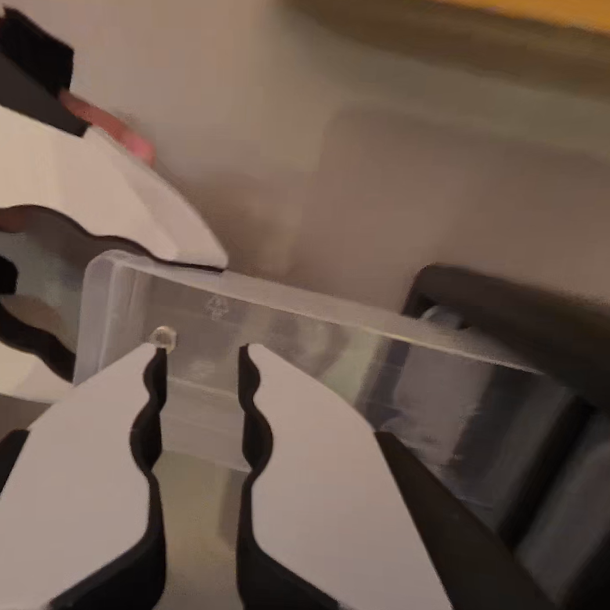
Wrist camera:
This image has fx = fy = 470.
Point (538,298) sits 174 mm from the camera.
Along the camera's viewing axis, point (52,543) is 59 mm out.
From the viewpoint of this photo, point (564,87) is 275 mm away.
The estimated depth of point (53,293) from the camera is 283 mm.
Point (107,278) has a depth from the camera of 132 mm.
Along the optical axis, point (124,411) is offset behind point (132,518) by 24 mm.
